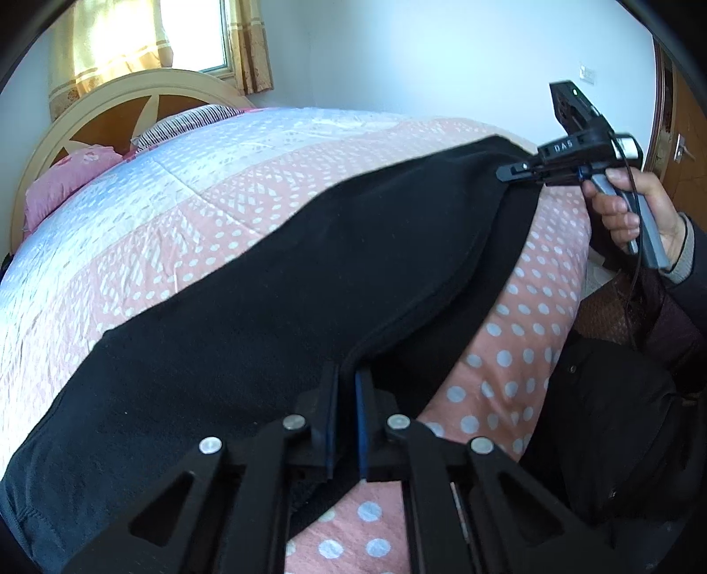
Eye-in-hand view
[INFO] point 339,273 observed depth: 16.8 cm
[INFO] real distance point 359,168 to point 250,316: 26.6 cm
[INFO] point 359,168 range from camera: 32.5 cm
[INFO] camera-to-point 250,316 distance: 14.8 cm
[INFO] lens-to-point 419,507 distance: 4.4 cm
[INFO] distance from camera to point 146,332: 13.7 cm
